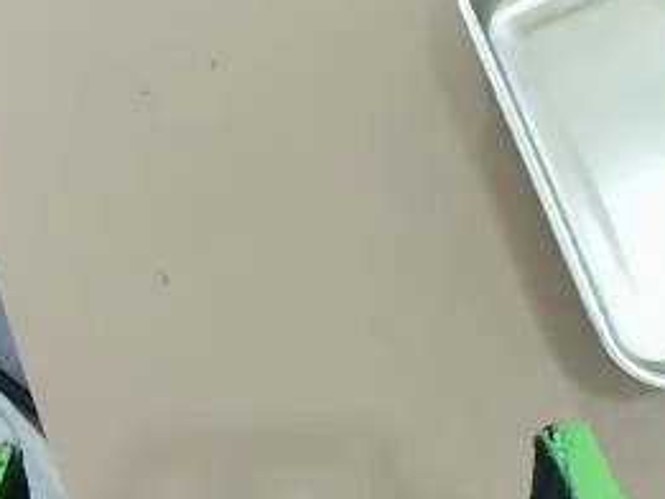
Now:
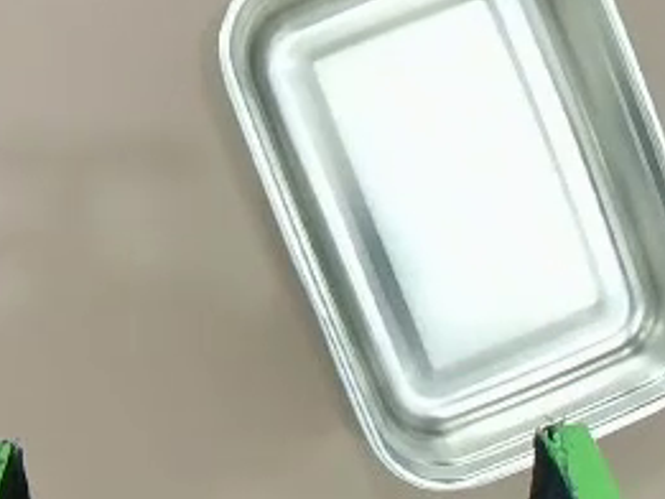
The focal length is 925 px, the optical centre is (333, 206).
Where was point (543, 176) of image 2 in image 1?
out of view
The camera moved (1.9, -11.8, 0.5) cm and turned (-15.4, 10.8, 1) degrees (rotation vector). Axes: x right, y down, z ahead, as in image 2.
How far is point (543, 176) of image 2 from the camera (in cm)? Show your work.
Match in image 1: out of view, so can't triangulate
Depth by eye ≈ 35.0 cm
